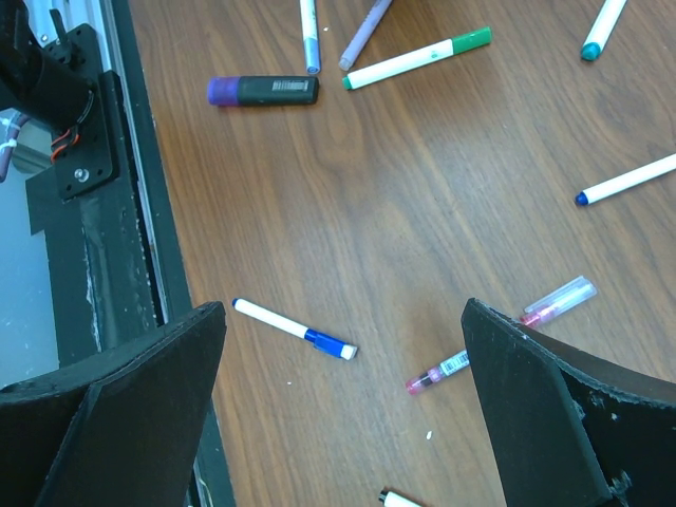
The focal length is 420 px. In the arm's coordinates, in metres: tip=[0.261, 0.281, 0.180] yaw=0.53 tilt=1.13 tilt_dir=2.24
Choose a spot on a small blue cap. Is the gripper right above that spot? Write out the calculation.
Small blue cap: pixel (589, 50)
Where the gripper would land: (407, 334)
Gap right in the picture: about 0.141 m
Gap up in the picture: about 0.198 m
Picture right, in the arm's axes = (cos(yaw), sin(yaw)) = (cos(0.53), sin(0.53)) = (0.863, 0.506)
Picture up, in the arm's axes = (-sin(yaw), cos(yaw)) = (-0.506, 0.863)
Move = gap right * picture right + gap up * picture up = 0.141 * (0.863, 0.506) + 0.198 * (-0.506, 0.863) = (0.021, 0.242) m
Goal = tip + move = (0.261, 0.281) + (0.021, 0.242) = (0.282, 0.523) m
Length of the move = sqrt(0.021^2 + 0.242^2) = 0.243 m
Lined up (within 0.02 m)? 0.243 >= 0.02, so no
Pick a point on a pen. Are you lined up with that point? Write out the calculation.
Pen: pixel (327, 343)
Where the gripper would land: (407, 334)
Gap right in the picture: about -0.058 m
Gap up in the picture: about -0.006 m
Picture right, in the arm's axes = (cos(yaw), sin(yaw)) = (cos(0.53), sin(0.53)) = (0.863, 0.506)
Picture up, in the arm's axes = (-sin(yaw), cos(yaw)) = (-0.506, 0.863)
Move = gap right * picture right + gap up * picture up = -0.058 * (0.863, 0.506) + (-0.006) * (-0.506, 0.863) = (-0.047, -0.035) m
Goal = tip + move = (0.261, 0.281) + (-0.047, -0.035) = (0.214, 0.246) m
Length of the move = sqrt((-0.047)^2 + (-0.035)^2) = 0.059 m
Lined up (within 0.02 m)? 0.059 >= 0.02, so no
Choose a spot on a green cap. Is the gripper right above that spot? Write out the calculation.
Green cap: pixel (475, 39)
Where the gripper would land: (407, 334)
Gap right in the picture: about 0.065 m
Gap up in the picture: about 0.227 m
Picture right, in the arm's axes = (cos(yaw), sin(yaw)) = (cos(0.53), sin(0.53)) = (0.863, 0.506)
Picture up, in the arm's axes = (-sin(yaw), cos(yaw)) = (-0.506, 0.863)
Move = gap right * picture right + gap up * picture up = 0.065 * (0.863, 0.506) + 0.227 * (-0.506, 0.863) = (-0.059, 0.229) m
Goal = tip + move = (0.261, 0.281) + (-0.059, 0.229) = (0.202, 0.510) m
Length of the move = sqrt((-0.059)^2 + 0.229^2) = 0.236 m
Lined up (within 0.02 m)? 0.236 >= 0.02, so no
